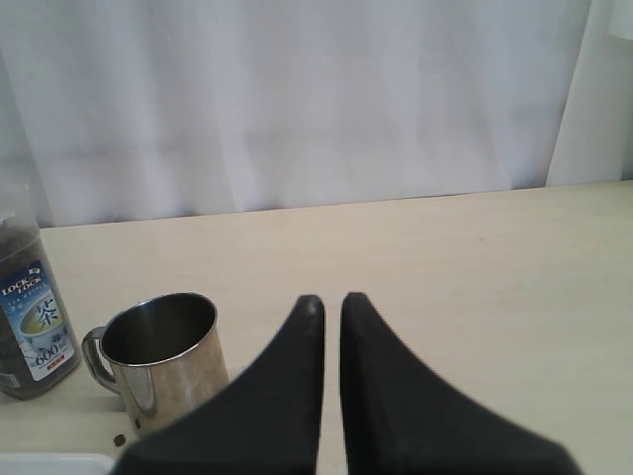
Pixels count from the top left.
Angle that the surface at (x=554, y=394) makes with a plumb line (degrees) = 90
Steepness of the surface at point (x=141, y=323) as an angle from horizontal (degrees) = 81
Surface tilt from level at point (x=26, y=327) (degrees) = 88
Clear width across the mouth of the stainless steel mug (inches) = 3.0
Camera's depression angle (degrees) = 28
